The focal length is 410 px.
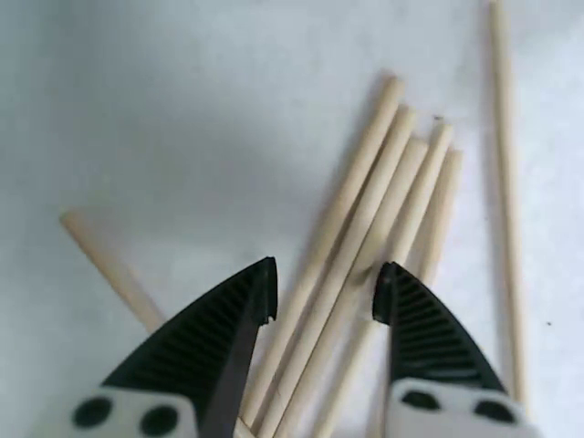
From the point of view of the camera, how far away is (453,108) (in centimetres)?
11.0

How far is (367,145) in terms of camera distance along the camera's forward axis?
0.372 feet

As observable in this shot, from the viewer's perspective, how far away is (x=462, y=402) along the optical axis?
0.246 ft

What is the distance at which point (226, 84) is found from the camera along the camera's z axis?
11.1 centimetres

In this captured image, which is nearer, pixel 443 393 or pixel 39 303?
pixel 443 393

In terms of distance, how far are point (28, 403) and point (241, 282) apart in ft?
0.345

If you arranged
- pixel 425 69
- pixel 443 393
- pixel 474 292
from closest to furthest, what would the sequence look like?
1. pixel 443 393
2. pixel 425 69
3. pixel 474 292

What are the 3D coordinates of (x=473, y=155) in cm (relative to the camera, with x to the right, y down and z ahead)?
(4.8, -1.8, 11.4)

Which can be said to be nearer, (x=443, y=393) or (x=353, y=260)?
(x=443, y=393)

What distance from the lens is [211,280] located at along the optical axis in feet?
0.432

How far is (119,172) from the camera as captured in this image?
120 millimetres

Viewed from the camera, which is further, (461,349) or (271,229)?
(271,229)

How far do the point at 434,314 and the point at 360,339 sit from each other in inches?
1.71

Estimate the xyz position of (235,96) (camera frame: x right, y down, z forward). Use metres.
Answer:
(-0.018, -0.033, 0.112)

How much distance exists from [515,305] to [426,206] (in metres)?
0.045

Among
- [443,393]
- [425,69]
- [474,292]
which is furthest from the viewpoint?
[474,292]

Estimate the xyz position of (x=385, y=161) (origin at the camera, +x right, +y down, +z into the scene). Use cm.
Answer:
(2.4, -1.6, 11.5)

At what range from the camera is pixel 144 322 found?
13.8cm

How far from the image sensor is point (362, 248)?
125mm

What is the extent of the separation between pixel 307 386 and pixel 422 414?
0.078 metres

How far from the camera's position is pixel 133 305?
0.136 m

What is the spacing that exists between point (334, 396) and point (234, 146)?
0.094m

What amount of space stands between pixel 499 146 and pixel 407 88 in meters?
0.030
